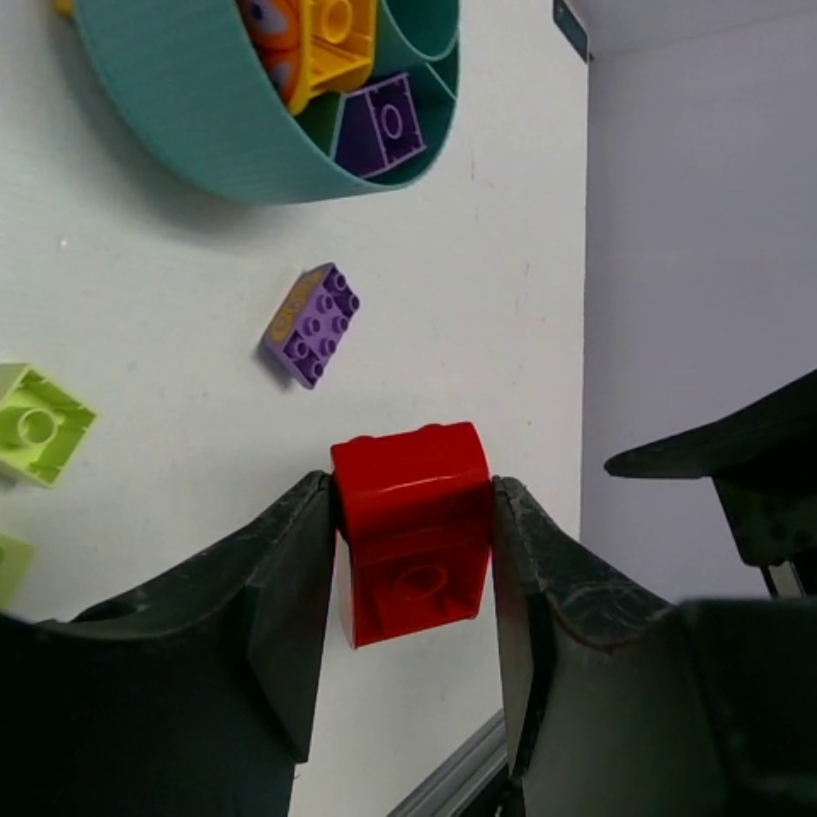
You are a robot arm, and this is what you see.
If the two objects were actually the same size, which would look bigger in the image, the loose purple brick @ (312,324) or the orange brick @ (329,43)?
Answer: the orange brick
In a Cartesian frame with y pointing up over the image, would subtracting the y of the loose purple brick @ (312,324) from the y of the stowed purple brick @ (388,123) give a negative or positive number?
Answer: positive
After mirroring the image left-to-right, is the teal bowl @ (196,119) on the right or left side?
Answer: right
